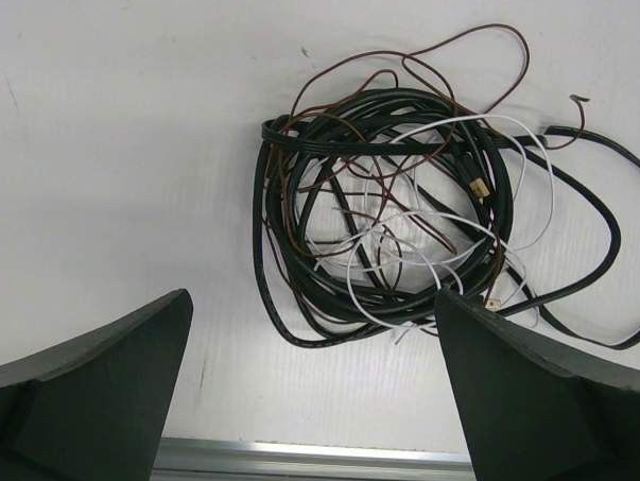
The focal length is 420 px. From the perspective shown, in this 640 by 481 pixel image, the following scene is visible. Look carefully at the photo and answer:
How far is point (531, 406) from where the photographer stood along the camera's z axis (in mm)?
83

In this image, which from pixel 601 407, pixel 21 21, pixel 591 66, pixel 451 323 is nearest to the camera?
pixel 601 407

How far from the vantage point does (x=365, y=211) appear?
0.28m

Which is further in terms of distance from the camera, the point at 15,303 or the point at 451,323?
the point at 15,303

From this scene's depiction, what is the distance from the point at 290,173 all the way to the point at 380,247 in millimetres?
81

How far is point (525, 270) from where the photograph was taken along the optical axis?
299 millimetres

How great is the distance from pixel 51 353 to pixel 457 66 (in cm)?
28.6

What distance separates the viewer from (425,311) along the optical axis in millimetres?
265

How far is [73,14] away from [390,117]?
0.680 feet

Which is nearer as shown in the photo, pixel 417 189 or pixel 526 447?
pixel 526 447

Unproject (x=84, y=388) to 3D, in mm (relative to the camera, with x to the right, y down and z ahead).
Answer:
(-47, 30, 80)

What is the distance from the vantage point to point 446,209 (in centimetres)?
29.0

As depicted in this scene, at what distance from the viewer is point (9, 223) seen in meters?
0.26

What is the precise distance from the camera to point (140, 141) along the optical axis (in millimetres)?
265

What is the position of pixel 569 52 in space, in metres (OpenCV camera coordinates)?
(0.173, -0.130, 0.292)

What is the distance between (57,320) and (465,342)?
265 mm

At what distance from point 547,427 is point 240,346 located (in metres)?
0.23

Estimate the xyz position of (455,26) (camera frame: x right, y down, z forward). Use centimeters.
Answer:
(9.0, -14.4, 28.2)

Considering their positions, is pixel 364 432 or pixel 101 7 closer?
pixel 101 7

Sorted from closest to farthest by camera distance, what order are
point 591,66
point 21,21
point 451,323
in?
point 451,323
point 21,21
point 591,66

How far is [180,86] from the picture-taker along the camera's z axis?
266mm

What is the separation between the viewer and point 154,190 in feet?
0.88

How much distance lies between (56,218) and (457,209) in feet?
0.88
